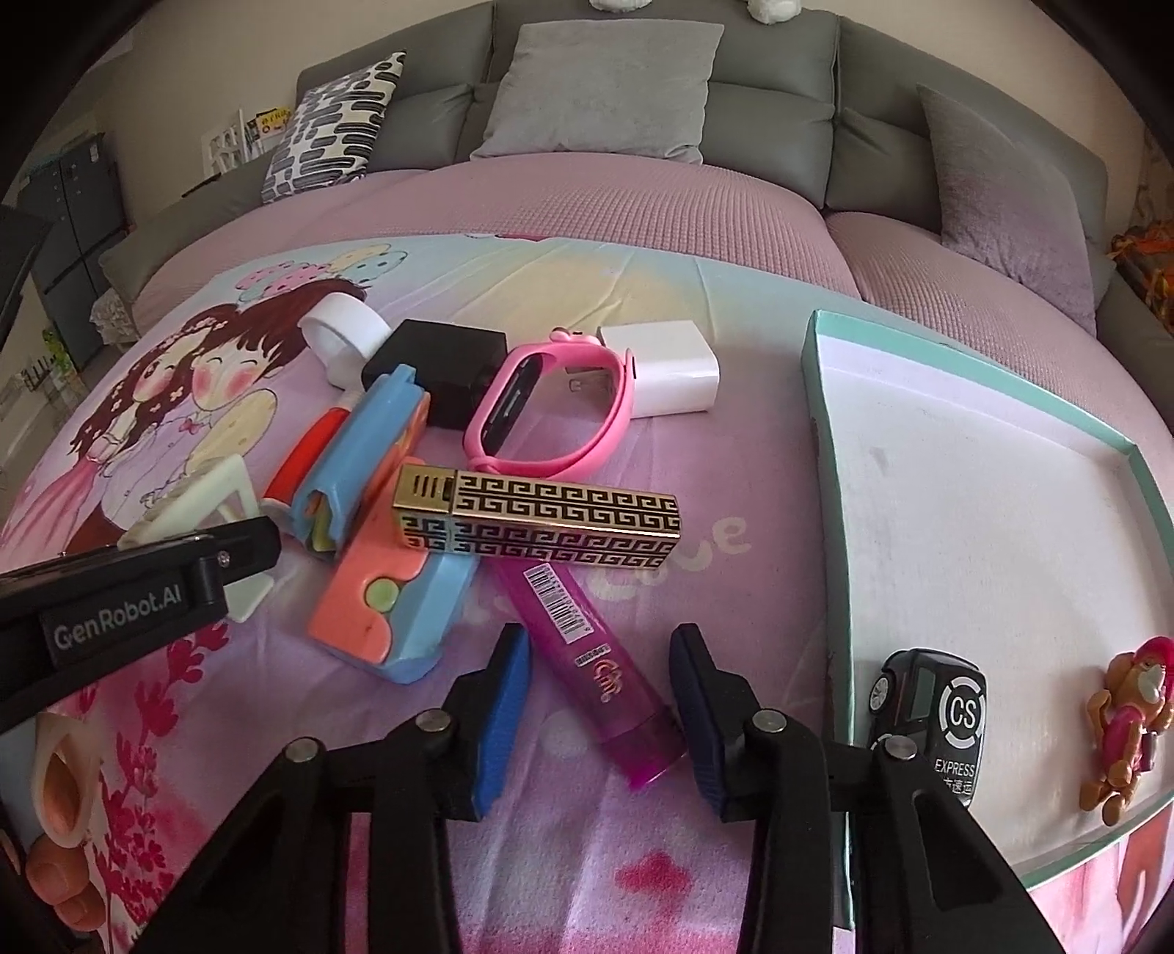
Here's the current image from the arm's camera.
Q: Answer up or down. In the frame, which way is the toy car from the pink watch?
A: down
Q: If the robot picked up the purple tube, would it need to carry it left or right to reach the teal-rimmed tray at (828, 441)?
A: right
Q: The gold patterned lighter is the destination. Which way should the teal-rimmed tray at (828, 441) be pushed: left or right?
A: left
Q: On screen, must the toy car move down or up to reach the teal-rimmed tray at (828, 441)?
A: up
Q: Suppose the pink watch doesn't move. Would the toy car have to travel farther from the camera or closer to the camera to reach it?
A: farther
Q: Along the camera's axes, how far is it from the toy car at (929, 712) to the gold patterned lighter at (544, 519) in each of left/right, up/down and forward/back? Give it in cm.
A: 9.4 to the left, then 4.7 up, then 3.6 forward
